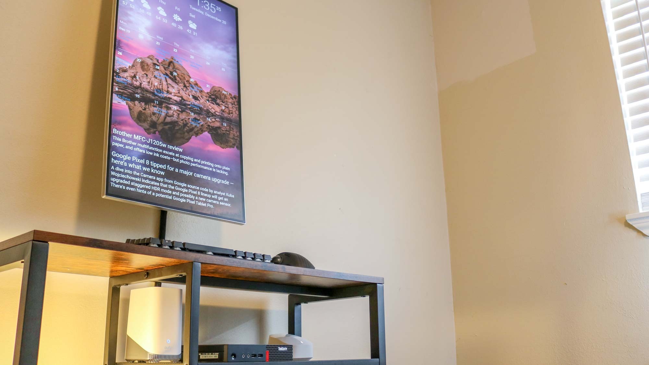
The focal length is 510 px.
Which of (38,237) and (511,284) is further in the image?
(511,284)

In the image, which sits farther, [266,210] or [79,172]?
[266,210]

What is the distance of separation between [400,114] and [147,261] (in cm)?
175

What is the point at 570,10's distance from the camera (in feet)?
7.93

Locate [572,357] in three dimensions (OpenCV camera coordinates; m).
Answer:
(1.03, 0.73, 2.12)

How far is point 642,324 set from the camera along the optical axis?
1979mm

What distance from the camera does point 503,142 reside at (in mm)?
2559

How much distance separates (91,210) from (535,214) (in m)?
1.90

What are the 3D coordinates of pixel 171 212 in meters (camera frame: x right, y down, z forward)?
(-0.46, 0.09, 1.54)

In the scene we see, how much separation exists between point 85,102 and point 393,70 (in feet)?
5.32

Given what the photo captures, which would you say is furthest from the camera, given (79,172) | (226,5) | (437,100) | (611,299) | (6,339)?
(437,100)

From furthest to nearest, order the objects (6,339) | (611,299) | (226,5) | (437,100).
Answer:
(437,100) → (611,299) → (226,5) → (6,339)

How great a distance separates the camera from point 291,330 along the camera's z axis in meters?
1.78

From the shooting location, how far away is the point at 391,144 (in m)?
2.51

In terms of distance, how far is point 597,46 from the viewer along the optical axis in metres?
2.29

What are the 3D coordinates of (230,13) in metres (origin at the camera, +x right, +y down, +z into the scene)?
(-0.32, -0.57, 1.73)

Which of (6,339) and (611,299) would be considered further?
(611,299)

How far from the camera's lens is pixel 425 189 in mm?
2639

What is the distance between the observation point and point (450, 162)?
277 cm

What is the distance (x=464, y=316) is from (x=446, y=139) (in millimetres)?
944

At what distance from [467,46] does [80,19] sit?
2009 millimetres

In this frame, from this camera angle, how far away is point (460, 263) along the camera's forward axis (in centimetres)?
262

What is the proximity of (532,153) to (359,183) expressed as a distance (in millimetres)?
863
